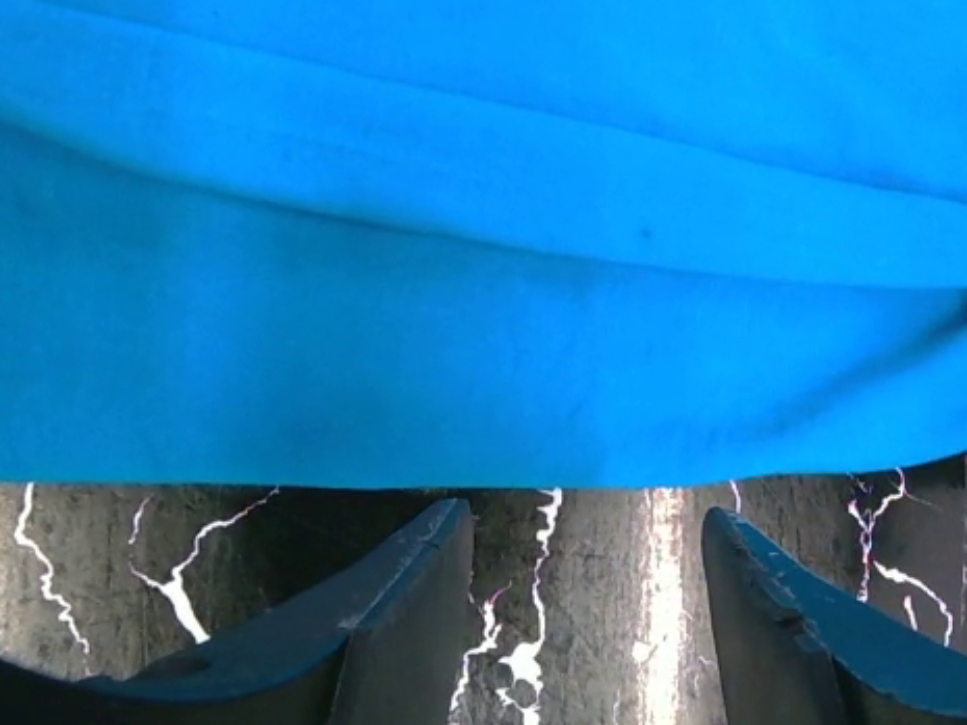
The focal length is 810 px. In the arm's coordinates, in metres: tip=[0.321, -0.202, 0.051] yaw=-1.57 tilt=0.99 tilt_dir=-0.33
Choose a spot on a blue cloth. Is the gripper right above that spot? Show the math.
Blue cloth: pixel (371, 204)
Spot straight below the gripper: (509, 519)
Gap right in the image ≈ -0.035 m
Gap up in the image ≈ 0.065 m
Image right, in the arm's axes = (cos(yaw), sin(yaw)) = (cos(-1.57), sin(-1.57)) = (0.001, -1.000)
Image up, in the arm's axes = (-sin(yaw), cos(yaw)) = (1.000, 0.001)
Move = gap right × image right + gap up × image up = -0.035 × (0.001, -1.000) + 0.065 × (1.000, 0.001) = (0.065, 0.035) m
Goal = tip + move = (0.321, -0.202) + (0.065, 0.035) = (0.386, -0.167) m
Length of the move = √(0.065² + 0.035²) = 0.074 m
Lined up (within 0.02 m)? 0.074 ≥ 0.02, so no
